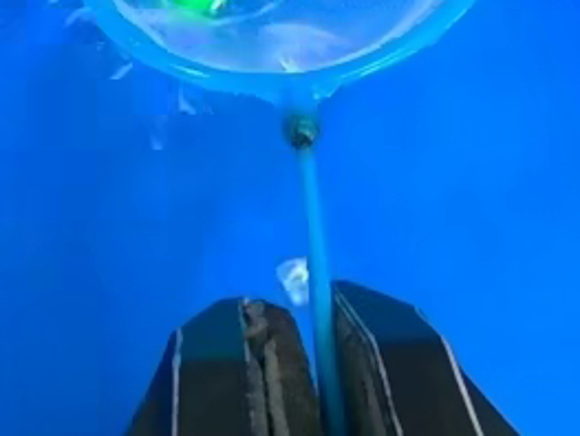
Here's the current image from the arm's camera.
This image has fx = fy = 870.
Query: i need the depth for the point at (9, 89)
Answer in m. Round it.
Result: 0.17 metres
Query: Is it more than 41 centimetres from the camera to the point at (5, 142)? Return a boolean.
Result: False
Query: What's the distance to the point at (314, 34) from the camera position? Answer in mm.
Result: 154 millimetres
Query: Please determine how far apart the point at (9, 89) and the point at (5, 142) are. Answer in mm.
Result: 12 millimetres
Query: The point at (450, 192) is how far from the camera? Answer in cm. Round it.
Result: 18 centimetres
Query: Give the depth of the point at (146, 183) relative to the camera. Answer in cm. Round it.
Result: 17 centimetres
